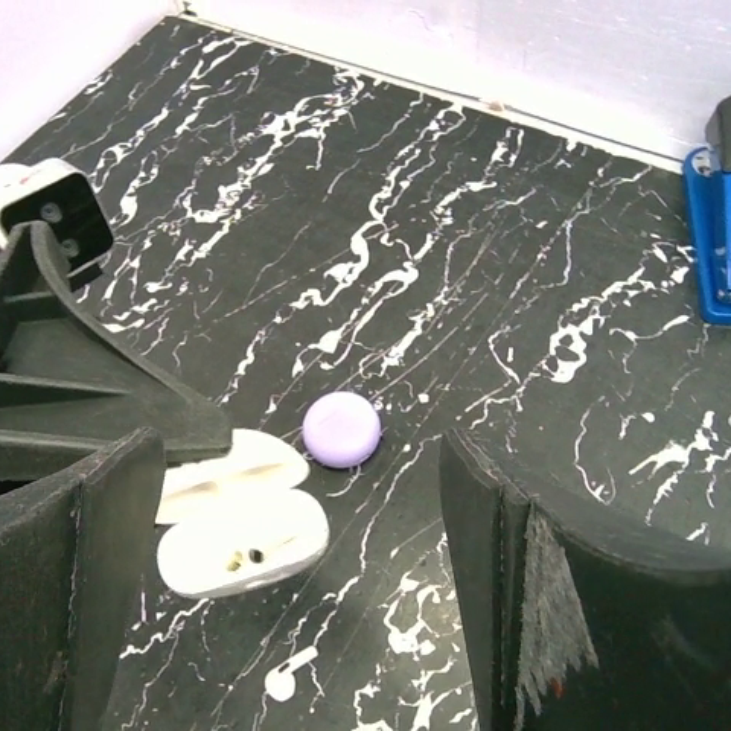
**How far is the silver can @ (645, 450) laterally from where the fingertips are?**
This photo doesn't show any silver can.

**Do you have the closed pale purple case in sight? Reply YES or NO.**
YES.

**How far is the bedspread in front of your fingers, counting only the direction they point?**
I don't see the bedspread anywhere in the frame.

